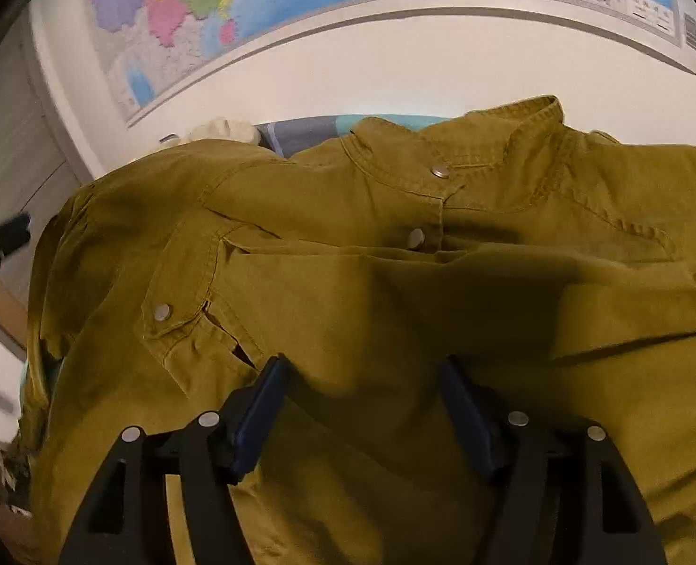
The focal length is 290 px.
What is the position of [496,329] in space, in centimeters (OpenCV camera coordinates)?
(5.8, 1.8, 10.1)

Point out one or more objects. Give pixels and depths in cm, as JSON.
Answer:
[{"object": "large mustard-brown jacket", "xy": [407, 277], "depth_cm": 11.5}]

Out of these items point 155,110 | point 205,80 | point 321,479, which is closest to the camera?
point 321,479

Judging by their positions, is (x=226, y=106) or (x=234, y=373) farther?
(x=226, y=106)

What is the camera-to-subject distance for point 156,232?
157mm

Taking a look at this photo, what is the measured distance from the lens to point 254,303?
12.9cm

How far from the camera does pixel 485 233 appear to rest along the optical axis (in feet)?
0.477

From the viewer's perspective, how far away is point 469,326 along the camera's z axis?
106mm

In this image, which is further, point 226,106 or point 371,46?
point 226,106

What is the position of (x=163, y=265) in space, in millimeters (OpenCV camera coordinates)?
(-106, -10, 143)

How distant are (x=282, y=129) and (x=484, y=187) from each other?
251mm

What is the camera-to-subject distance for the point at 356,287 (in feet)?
0.384

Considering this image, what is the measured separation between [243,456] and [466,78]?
271mm

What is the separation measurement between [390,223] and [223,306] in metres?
0.096

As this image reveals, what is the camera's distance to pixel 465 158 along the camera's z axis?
16.5 centimetres

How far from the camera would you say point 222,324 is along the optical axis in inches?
5.08

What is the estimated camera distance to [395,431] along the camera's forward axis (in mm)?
97

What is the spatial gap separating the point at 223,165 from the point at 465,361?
0.589 ft
